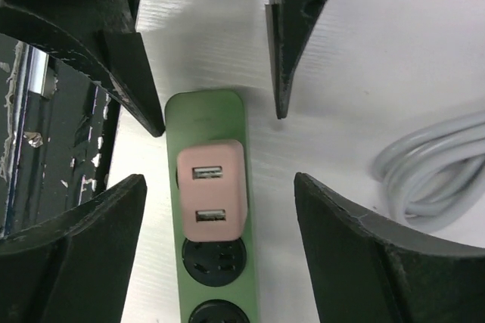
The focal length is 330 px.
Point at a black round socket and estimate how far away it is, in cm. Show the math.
Pixel: (212, 259)
Edge pixels: (183, 263), (245, 263)
Size in pixels = 245 − 183 = 62 px
True size ≈ 3.5 cm
Depth = focal length × true size / size in pixels = 330 × 3.5 / 62 = 18.6 cm
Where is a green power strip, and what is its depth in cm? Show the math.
Pixel: (203, 113)
Edge pixels: (203, 90), (218, 299)
Size in pixels = √((218 − 203)² + (299 − 90)²) = 210 px
True size ≈ 12.0 cm
Depth = focal length × true size / size in pixels = 330 × 12.0 / 210 = 18.9 cm
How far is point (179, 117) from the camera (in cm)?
18.4
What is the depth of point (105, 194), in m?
0.115
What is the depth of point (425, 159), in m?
0.164
